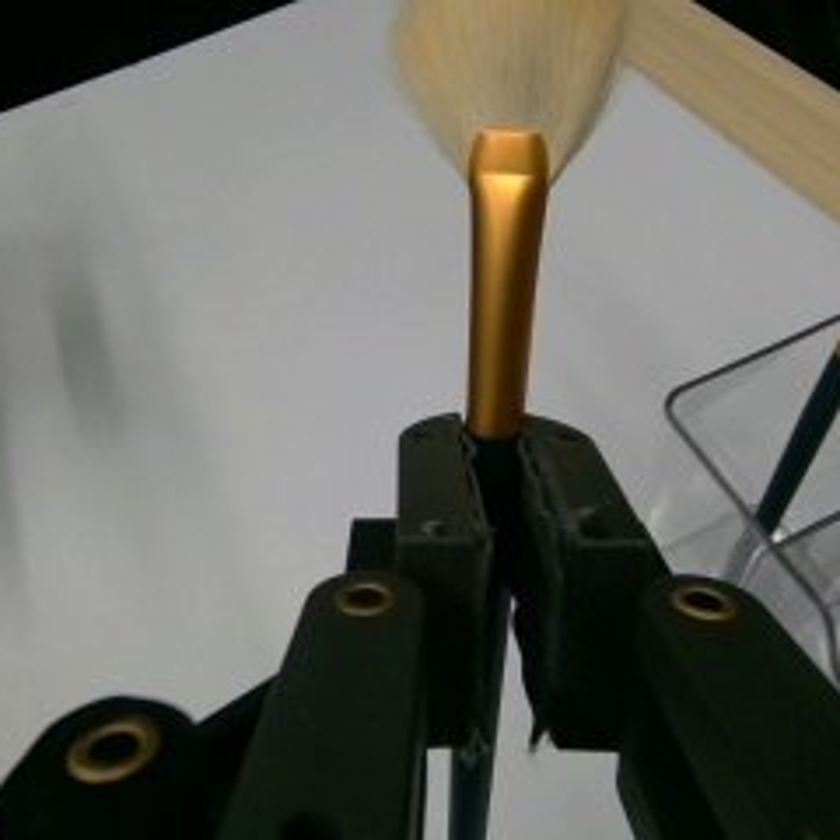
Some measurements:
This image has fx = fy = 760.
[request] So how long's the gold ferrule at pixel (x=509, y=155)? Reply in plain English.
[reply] Around 3.7 cm, longest side.
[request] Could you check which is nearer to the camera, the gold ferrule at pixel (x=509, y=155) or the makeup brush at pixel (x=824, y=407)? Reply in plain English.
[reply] the gold ferrule
